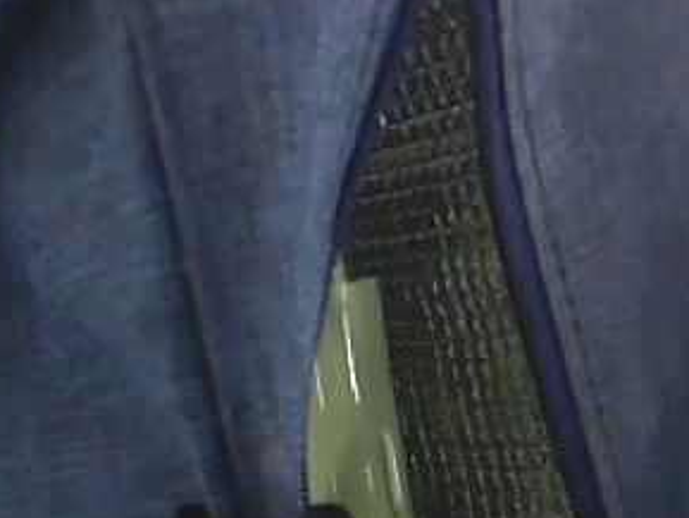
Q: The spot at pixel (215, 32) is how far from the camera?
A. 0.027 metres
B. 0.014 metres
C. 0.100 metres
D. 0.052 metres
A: C.
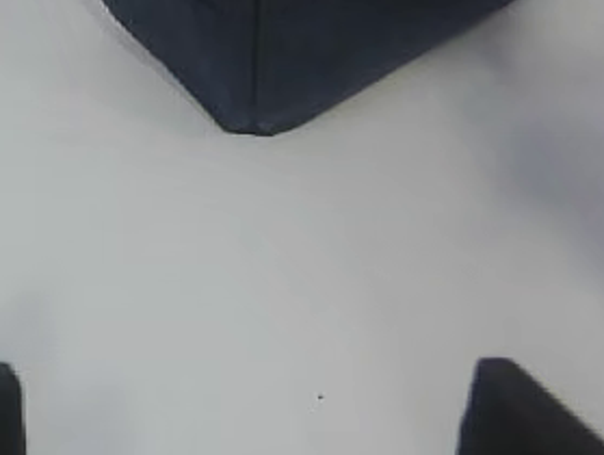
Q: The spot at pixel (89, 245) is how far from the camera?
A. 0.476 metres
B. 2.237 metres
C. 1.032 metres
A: A.
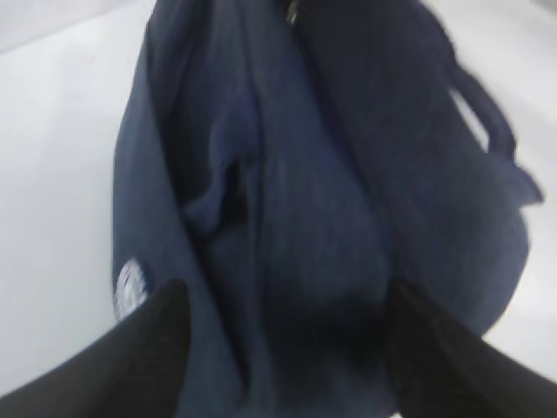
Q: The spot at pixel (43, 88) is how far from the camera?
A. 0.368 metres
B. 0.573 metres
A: A.
